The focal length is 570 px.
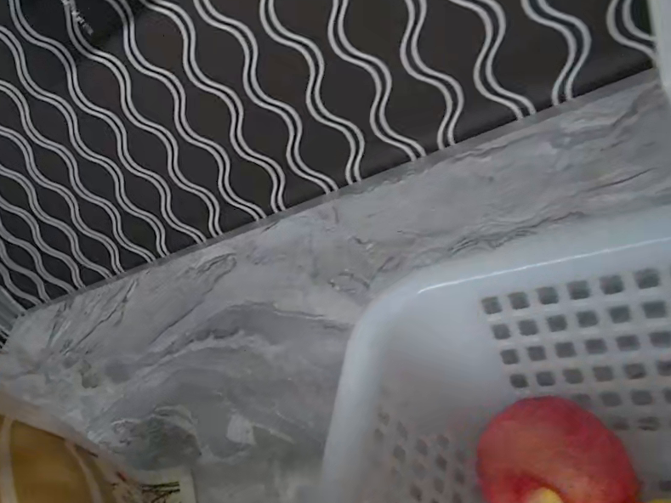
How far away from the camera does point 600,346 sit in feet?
0.901

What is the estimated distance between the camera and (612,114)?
1.520ft

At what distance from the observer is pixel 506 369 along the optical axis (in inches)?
11.47

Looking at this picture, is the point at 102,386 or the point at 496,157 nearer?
the point at 496,157

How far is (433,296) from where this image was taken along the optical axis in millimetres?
283

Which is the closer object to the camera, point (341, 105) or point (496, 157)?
point (496, 157)

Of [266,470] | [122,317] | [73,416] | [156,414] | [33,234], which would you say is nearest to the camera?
[266,470]

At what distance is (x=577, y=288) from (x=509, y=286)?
0.022 m

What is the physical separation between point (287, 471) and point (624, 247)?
0.735 feet

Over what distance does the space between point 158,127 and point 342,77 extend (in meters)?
0.183

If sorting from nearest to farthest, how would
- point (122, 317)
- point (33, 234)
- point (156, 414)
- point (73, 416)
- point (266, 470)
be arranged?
point (266, 470)
point (156, 414)
point (73, 416)
point (122, 317)
point (33, 234)

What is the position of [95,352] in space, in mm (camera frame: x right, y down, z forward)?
(-261, 102, 585)

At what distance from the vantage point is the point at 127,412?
492mm

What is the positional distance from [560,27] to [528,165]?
99 mm

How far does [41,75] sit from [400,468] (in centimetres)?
49.7

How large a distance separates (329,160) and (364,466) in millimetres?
366

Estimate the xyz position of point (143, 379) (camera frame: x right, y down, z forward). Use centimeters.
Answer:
(-18.0, 11.3, 51.5)

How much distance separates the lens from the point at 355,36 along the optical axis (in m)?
0.508

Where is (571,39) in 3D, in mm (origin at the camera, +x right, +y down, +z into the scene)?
(152, -136, 503)

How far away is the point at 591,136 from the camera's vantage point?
46.0 centimetres

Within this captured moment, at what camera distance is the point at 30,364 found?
2.107 ft

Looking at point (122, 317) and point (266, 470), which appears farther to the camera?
point (122, 317)

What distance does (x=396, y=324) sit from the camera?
28.7cm
